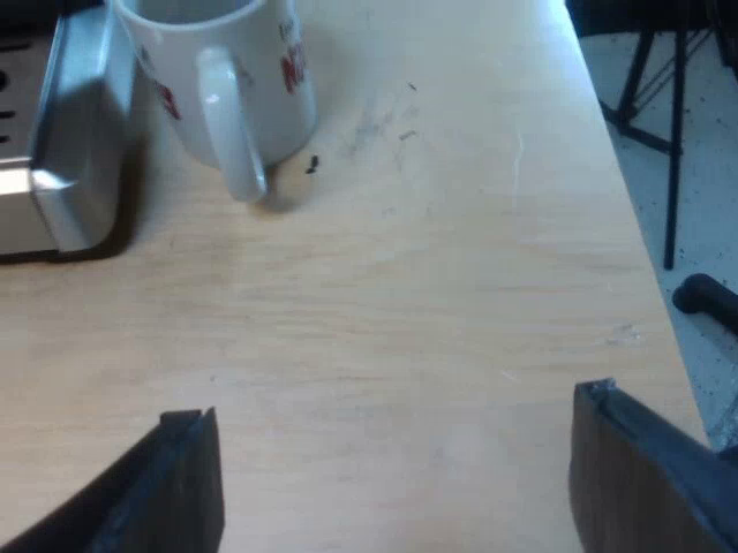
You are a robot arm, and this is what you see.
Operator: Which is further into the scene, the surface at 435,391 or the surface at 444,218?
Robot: The surface at 444,218.
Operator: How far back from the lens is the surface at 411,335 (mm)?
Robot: About 333 millimetres.
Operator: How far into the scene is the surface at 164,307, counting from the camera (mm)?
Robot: About 348 millimetres.
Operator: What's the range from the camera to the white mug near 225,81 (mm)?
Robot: About 308 millimetres.
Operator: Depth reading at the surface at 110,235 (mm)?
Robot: About 371 millimetres.
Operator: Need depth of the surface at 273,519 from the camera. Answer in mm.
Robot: About 294 millimetres.
